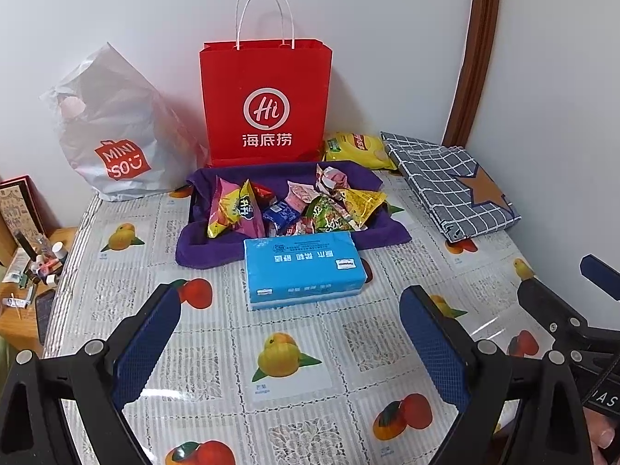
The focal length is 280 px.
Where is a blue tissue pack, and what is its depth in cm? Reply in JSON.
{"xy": [304, 268], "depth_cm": 35.8}
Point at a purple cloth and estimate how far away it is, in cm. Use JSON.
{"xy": [198, 251], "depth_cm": 40.2}
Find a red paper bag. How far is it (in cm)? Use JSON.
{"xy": [265, 91], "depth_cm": 47.2}
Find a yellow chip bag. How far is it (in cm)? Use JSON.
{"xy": [363, 149], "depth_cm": 63.0}
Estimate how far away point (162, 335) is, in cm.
9.2
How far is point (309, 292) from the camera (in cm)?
35.7
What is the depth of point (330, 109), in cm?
65.3
